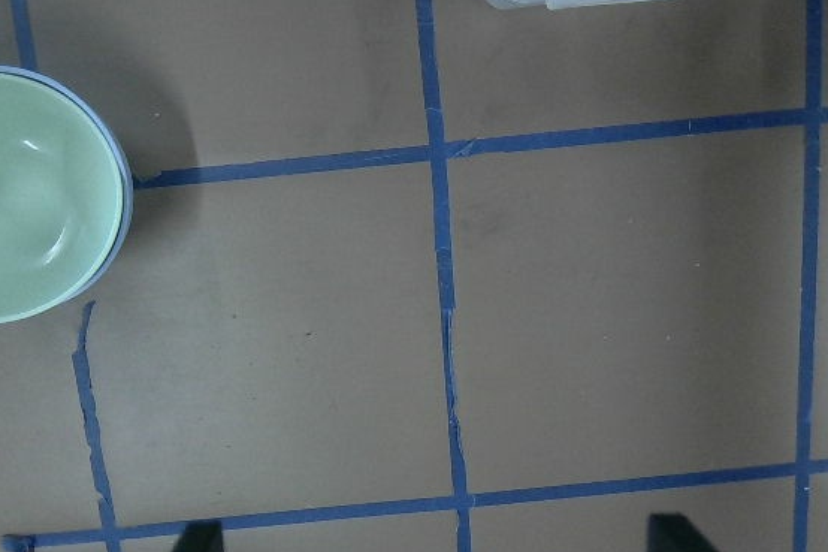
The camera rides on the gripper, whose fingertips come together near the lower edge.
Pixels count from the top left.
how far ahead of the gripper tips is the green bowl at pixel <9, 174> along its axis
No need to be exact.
11 inches
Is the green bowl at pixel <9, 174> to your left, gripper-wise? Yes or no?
yes
